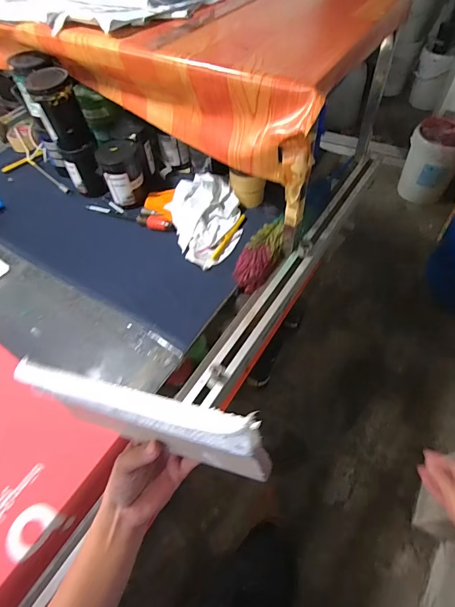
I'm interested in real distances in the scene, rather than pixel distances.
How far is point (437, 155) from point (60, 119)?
1.851m

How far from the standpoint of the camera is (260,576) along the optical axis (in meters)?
0.631

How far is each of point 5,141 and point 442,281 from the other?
1.828 m

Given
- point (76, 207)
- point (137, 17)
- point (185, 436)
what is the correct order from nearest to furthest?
point (185, 436), point (137, 17), point (76, 207)

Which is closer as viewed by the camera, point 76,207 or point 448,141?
point 76,207

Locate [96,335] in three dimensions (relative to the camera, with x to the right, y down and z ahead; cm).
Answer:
(-30.5, 7.5, 81.6)

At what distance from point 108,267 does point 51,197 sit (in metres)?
0.381

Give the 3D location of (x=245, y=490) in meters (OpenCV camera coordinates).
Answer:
(0.067, 0.692, 1.303)

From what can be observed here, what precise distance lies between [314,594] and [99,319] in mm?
1096

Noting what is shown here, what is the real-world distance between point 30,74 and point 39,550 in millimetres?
1070

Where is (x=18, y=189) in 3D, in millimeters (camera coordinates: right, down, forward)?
(-677, -368, 1141)

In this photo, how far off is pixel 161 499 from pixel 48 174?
1144 mm

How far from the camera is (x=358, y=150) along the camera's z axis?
1.096 m

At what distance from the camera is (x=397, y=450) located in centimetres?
134.1

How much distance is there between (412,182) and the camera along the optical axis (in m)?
2.051

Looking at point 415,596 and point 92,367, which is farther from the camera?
point 415,596

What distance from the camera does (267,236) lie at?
2.926 feet

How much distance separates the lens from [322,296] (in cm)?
176.1

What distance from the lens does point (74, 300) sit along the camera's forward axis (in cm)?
88.3

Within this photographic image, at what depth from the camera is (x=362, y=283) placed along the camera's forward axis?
1741 millimetres

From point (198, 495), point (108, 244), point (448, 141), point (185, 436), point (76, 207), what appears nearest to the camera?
point (185, 436)

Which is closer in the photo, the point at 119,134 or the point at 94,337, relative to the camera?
the point at 94,337

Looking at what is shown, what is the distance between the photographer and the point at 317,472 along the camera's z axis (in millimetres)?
1327
